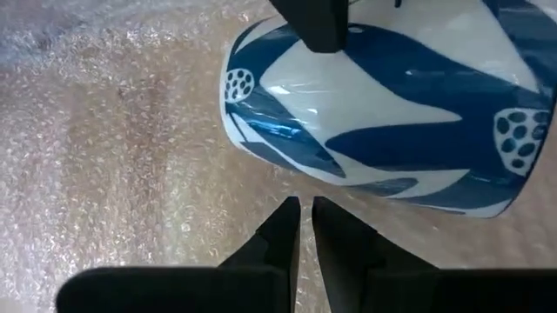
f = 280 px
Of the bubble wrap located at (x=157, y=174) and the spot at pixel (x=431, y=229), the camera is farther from the bubble wrap located at (x=157, y=174).
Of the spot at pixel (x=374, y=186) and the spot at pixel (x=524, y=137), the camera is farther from the spot at pixel (x=374, y=186).
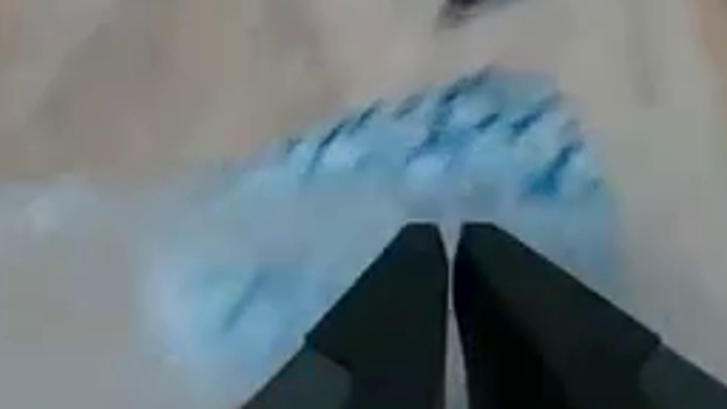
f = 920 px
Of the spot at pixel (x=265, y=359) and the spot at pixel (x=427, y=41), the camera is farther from the spot at pixel (x=427, y=41).
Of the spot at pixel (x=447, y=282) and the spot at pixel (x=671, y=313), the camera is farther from the spot at pixel (x=671, y=313).
